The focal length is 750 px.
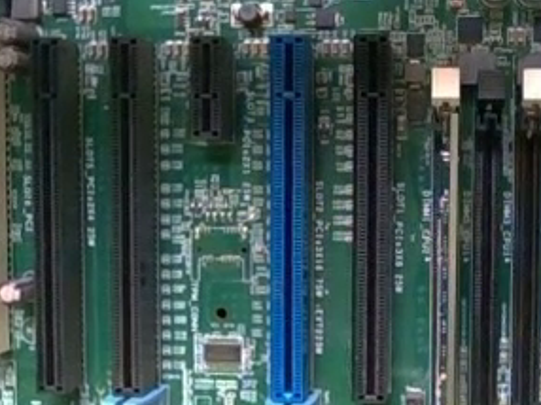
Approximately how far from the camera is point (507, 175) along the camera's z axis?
0.181 meters

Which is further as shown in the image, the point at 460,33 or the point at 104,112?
the point at 104,112

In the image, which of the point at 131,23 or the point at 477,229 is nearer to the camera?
the point at 477,229

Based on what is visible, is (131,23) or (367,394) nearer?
(367,394)

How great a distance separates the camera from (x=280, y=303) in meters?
0.186

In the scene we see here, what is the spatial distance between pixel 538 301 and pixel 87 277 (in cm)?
11.8

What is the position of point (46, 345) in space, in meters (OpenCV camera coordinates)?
(-0.057, 0.037, 0.200)

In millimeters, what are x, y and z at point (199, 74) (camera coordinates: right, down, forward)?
(-17, -32, 191)

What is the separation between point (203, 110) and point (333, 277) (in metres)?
0.053

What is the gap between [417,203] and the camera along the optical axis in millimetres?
187

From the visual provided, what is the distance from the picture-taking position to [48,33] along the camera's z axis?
208mm

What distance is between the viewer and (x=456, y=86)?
0.165 m

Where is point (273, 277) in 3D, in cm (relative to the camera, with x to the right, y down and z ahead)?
(0.1, 1.9, 18.8)

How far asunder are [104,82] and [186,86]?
22mm

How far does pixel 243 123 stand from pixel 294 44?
26 millimetres

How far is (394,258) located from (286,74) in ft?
0.174

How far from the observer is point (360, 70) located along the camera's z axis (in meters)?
0.183

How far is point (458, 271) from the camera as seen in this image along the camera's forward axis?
18.2 centimetres

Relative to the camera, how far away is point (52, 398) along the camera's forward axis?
210 mm

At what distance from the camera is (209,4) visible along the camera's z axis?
199mm

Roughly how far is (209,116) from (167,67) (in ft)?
0.065
